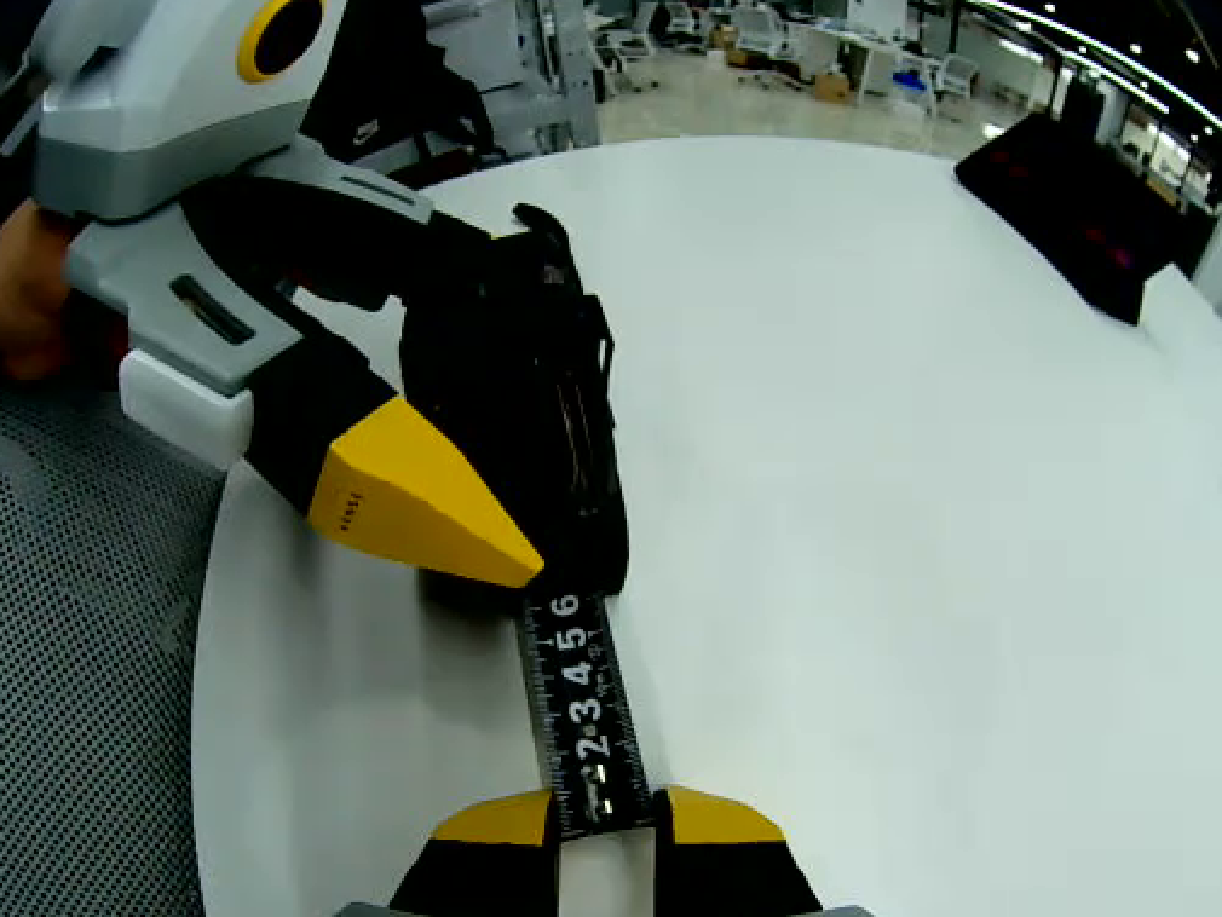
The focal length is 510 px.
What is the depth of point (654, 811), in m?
0.105
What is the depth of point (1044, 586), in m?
0.138
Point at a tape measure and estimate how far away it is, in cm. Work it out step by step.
Position in the image: (572, 676)
Edge pixels: (537, 719), (626, 698)
Size in the image = sqrt((626 - 537)^2 + (719 - 698)^2) = 91 px
Real size: about 2.1 cm
Depth = focal length * real size / size in the image = 510 * 2.1 / 91 = 11.8 cm
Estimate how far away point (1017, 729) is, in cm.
11.8
